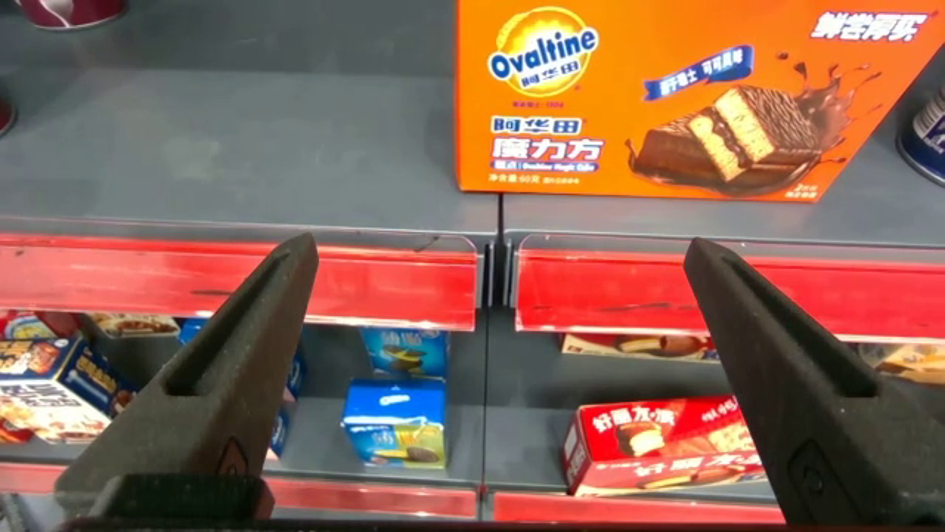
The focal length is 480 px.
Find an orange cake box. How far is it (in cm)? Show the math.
Position in the image: (719, 101)
Edges: (458, 101), (895, 101)
Apparent span = 895 - 458 = 437 px
Physical span ≈ 17.2 cm
Depth = focal length × physical span / apparent span = 480 × 17.2 / 437 = 18.9 cm
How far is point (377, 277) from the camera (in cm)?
22.4
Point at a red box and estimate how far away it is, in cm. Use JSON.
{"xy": [647, 445], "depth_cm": 45.6}
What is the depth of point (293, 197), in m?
0.240
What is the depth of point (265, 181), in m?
0.248
